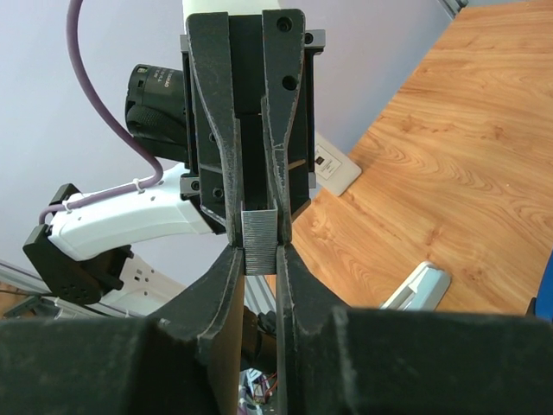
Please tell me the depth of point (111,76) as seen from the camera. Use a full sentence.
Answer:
The range from the camera to point (111,76) is 0.677 meters.
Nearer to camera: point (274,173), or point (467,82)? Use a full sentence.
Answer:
Of point (274,173) and point (467,82), the one in front from the camera's view is point (274,173).
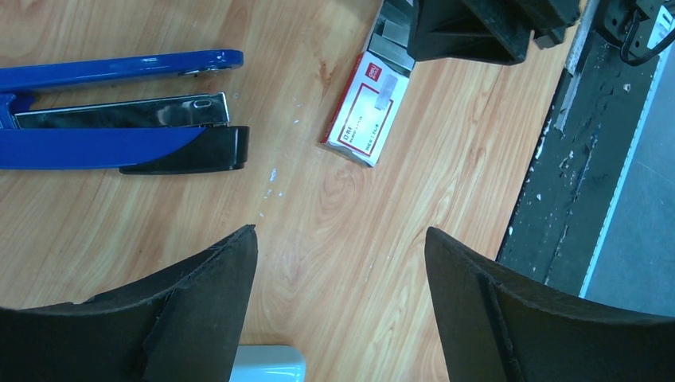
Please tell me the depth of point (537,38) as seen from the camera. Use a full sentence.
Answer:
The range from the camera to point (537,38) is 0.150 meters.
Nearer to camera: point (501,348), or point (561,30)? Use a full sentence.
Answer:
Of point (501,348) and point (561,30), the one in front from the camera's view is point (501,348).
